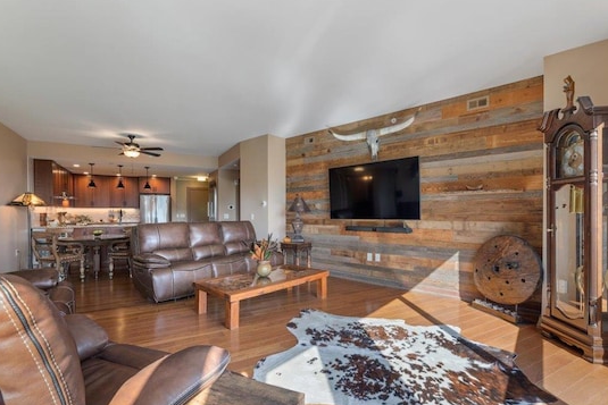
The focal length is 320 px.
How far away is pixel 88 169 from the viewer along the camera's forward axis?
321 inches

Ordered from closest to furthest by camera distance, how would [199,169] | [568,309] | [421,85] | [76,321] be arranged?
[76,321] → [568,309] → [421,85] → [199,169]

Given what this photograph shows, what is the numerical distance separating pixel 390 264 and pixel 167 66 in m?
3.82

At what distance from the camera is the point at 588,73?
293 cm

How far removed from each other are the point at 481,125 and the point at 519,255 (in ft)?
5.27

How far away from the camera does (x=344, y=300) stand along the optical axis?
396 cm

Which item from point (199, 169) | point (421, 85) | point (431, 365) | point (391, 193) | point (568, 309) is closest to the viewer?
point (431, 365)

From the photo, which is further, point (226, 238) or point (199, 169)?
point (199, 169)

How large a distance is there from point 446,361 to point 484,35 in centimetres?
264

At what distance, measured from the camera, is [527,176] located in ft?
11.6

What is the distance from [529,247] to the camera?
3237mm

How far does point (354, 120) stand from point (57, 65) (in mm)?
3865

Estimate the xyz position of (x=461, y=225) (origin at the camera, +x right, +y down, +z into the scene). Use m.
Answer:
(1.97, 0.29, 4.00)

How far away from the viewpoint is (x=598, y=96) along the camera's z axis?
2873 millimetres

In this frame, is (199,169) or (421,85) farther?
(199,169)

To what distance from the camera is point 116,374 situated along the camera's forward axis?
1.20 m

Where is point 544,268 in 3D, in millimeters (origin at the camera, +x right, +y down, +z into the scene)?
(2314, 641, 3086)

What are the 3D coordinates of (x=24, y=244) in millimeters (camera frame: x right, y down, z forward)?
(-5525, 838, 6031)

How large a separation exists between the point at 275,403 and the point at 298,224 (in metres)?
4.63

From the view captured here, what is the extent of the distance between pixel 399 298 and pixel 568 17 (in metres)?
3.14

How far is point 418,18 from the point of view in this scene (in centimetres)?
246

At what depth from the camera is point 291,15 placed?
7.86ft
